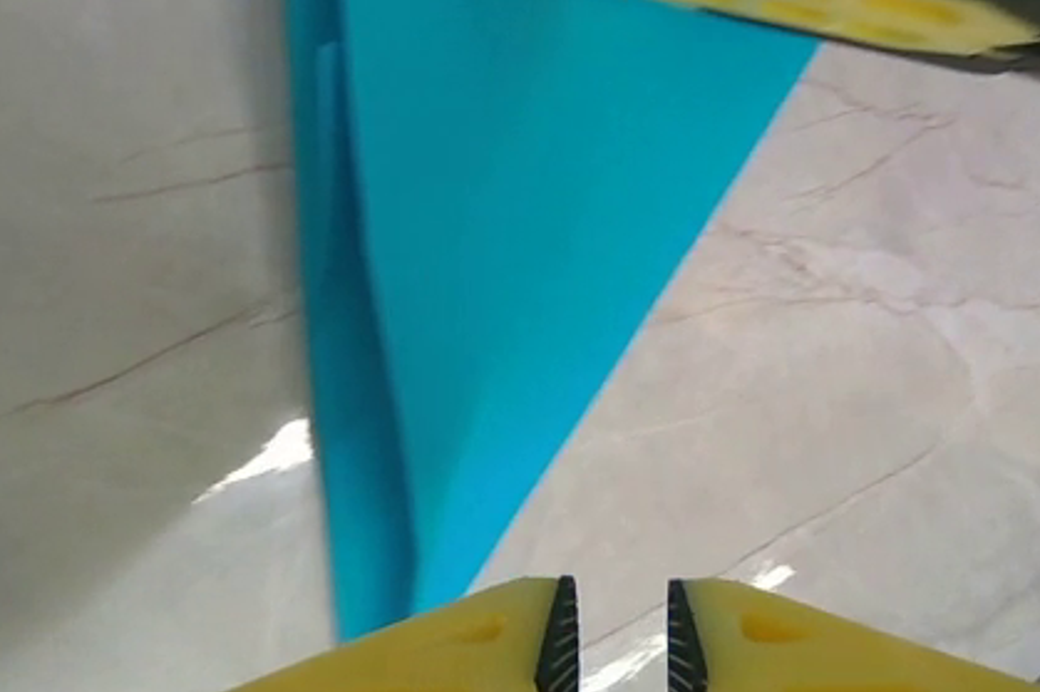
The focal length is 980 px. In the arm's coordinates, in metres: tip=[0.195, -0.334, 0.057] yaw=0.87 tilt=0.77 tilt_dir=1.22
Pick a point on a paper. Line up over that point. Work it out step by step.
Paper: pixel (505, 157)
Spot straight below the gripper: (408, 493)
Error right in the picture ≈ 0.015 m
Error up in the picture ≈ 0.041 m
Picture right, in the arm's axes = (cos(yaw), sin(yaw)) = (cos(0.87), sin(0.87)) = (0.645, 0.764)
Picture up, in the arm's axes = (-sin(yaw), cos(yaw)) = (-0.764, 0.645)
Move = error right · picture right + error up · picture up = 0.015 · (0.645, 0.764) + 0.041 · (-0.764, 0.645) = (-0.022, 0.038) m
Goal = tip + move = (0.195, -0.334) + (-0.022, 0.038) = (0.173, -0.296) m
Length of the move = √((-0.022)² + 0.038²) = 0.044 m
Lined up already (within 0.02 m)? 0.044 ≥ 0.02, so no
